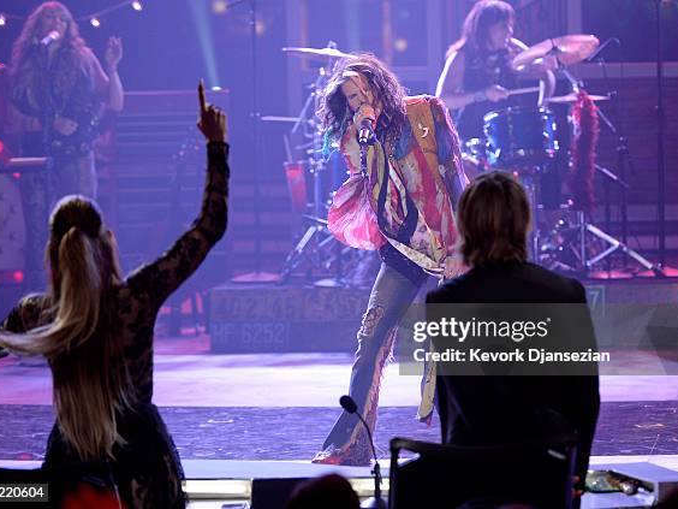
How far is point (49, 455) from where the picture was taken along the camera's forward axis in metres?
6.54

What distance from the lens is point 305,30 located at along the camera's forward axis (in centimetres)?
2806

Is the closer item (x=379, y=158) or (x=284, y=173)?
(x=379, y=158)

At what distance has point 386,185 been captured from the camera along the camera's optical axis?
1095 centimetres

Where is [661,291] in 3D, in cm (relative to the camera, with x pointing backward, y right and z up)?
(-1977, 284, -33)

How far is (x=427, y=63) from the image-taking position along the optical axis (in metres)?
27.8

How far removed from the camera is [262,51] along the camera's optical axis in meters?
28.2

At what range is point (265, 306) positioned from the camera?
2053 centimetres

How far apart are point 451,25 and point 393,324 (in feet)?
55.9

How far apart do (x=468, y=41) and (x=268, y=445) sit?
9.85 metres

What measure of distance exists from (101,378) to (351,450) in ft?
15.3

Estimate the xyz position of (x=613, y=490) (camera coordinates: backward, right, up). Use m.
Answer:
(-9.05, 1.11, -0.95)

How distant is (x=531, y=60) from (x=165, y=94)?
236 inches

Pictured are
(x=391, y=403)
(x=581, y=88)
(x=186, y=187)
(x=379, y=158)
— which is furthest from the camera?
(x=186, y=187)

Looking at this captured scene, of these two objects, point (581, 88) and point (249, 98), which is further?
point (249, 98)

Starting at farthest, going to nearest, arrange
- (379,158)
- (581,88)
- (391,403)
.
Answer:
1. (581,88)
2. (391,403)
3. (379,158)

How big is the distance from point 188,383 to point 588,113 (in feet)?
17.9

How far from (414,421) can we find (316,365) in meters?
5.26

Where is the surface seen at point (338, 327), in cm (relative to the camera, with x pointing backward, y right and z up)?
(-2059, -1, -67)

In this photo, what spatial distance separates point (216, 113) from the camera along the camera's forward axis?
271 inches

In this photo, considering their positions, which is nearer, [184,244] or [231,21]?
[184,244]

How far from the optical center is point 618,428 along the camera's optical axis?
42.5 ft

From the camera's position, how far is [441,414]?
655 cm
